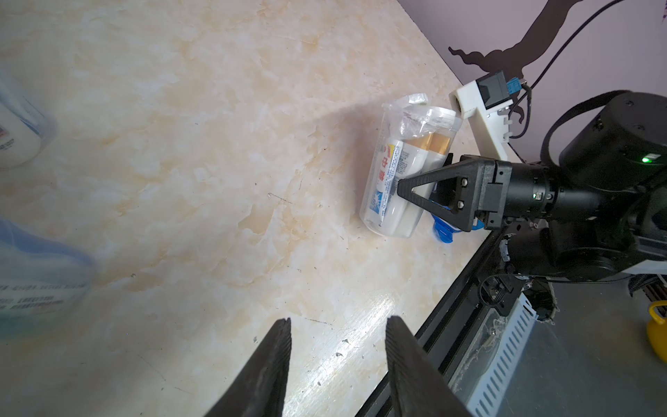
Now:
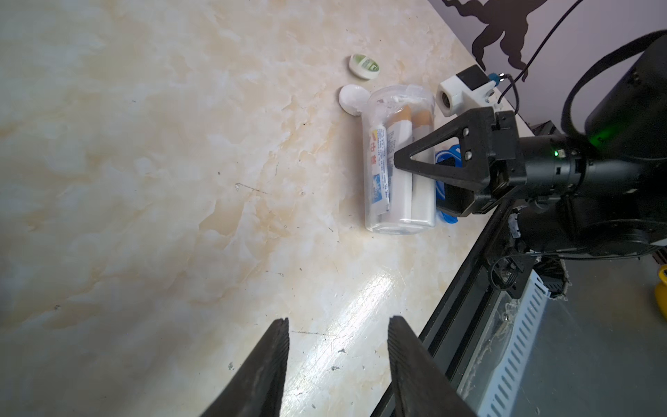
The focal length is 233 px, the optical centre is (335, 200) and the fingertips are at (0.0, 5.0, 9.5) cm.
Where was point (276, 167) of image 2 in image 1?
[300, 182]
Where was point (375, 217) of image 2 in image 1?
[379, 229]
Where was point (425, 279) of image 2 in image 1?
[420, 289]
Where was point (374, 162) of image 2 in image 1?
[382, 179]
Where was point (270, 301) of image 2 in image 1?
[289, 291]
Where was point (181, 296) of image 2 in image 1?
[221, 278]
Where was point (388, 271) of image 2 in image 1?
[388, 278]
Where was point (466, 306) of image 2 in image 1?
[456, 317]
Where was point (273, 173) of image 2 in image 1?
[298, 187]
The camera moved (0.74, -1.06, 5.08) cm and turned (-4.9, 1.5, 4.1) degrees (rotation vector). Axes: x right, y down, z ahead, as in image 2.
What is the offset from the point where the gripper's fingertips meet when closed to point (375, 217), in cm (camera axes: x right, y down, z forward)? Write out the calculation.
In image 1: (379, 229)
Lens distortion: small, but non-square pixels can throw off triangulation
Depth ~ 23.4 cm
Right of the camera = (x - centre x) * depth / focal length = (375 - 335) * 23.4 / 233 = 4.0 cm
Down from the camera = (y - centre y) * depth / focal length = (217 - 200) * 23.4 / 233 = 1.7 cm
From the fingertips = (right, down, depth) - fingertips = (4.0, 1.7, 23.4) - (0.0, 5.0, 9.5) = (4.0, -3.3, 13.9) cm
Between the fingers? no
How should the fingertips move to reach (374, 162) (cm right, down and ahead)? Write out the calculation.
In image 1: (382, 179)
Lens distortion: small
Without the rotation = (382, 179) rotated by (4.9, -1.5, -4.1) degrees = (374, 156)
Disparity in y = 156 - 162 = -6 px, too small to triangulate
Depth ~ 23.9 cm
Right of the camera ~ 4.0 cm
Down from the camera ~ -3.6 cm
From the fingertips = (right, down, depth) - fingertips = (4.0, -3.6, 23.9) - (0.0, 5.0, 9.5) = (4.0, -8.6, 14.4) cm
Between the fingers? no
